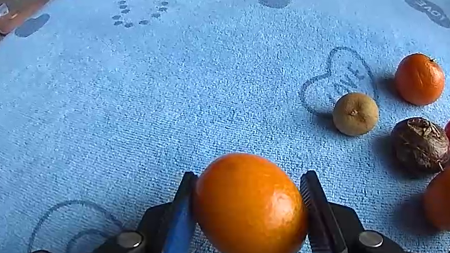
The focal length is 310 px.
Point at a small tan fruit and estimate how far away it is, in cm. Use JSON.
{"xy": [356, 109], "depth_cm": 17.3}
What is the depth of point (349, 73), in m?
0.23
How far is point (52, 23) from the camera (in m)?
0.23
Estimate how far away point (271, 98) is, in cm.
20.0
